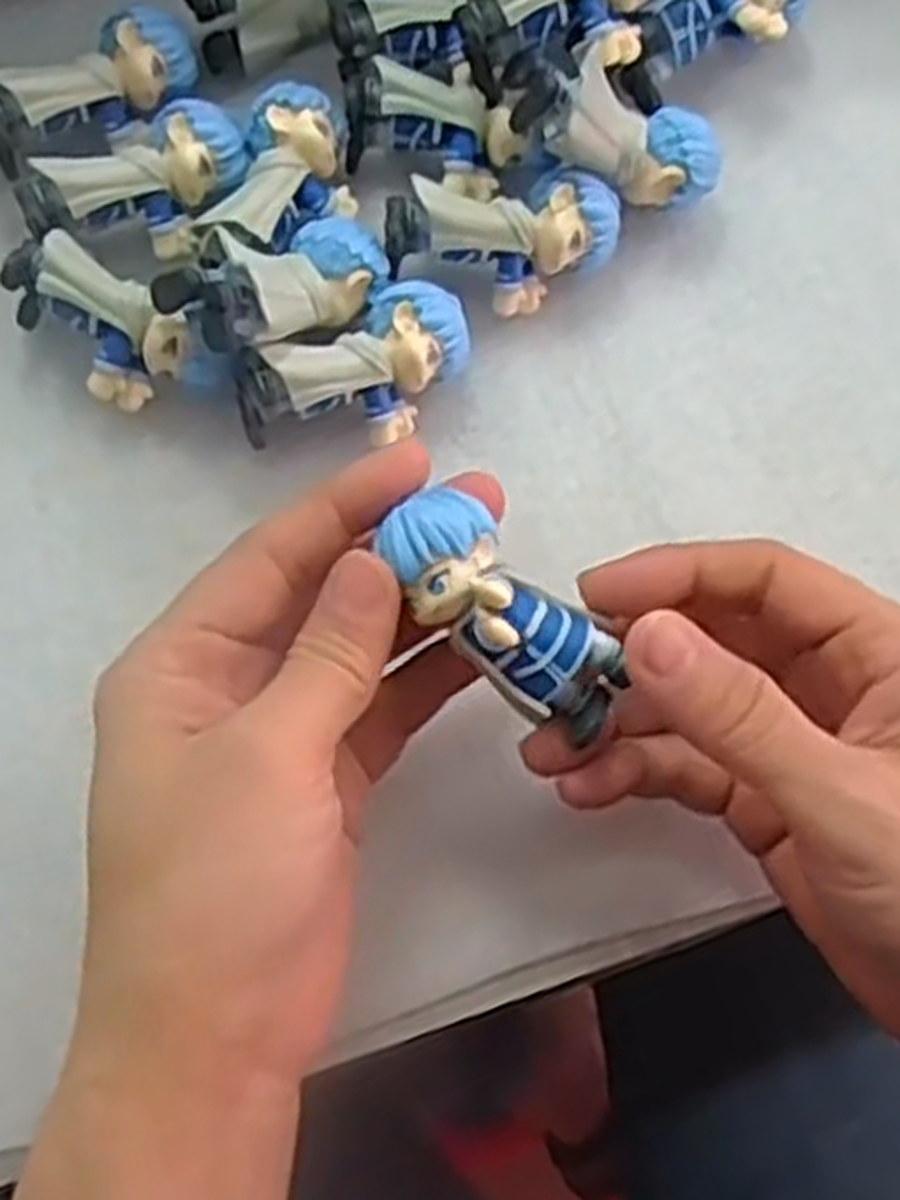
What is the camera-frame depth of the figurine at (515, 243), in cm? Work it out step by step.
Edge pixels: (384, 243), (618, 237)
Real span parallel to the image plane ≈ 6.3 cm
Span in pixels = √((618 − 384)² + (243 − 237)²) = 234 px
Focal length ≈ 1310 px
Depth = focal length × real span ÷ span in pixels = 1310 × 6.3 ÷ 234 = 35.3 cm
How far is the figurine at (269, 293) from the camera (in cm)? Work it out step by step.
Edge pixels: (153, 302), (388, 262)
Real span parallel to the image plane ≈ 6.0 cm
Span in pixels = √((388 − 153)² + (302 − 262)²) = 238 px
Depth = focal length × real span ÷ span in pixels = 1310 × 6.0 ÷ 238 = 33.0 cm
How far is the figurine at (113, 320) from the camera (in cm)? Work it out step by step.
Edge pixels: (47, 232), (209, 387)
Real span parallel to the image plane ≈ 5.8 cm
Span in pixels = √((209 − 47)² + (387 − 232)²) = 224 px
Depth = focal length × real span ÷ span in pixels = 1310 × 5.8 ÷ 224 = 33.9 cm
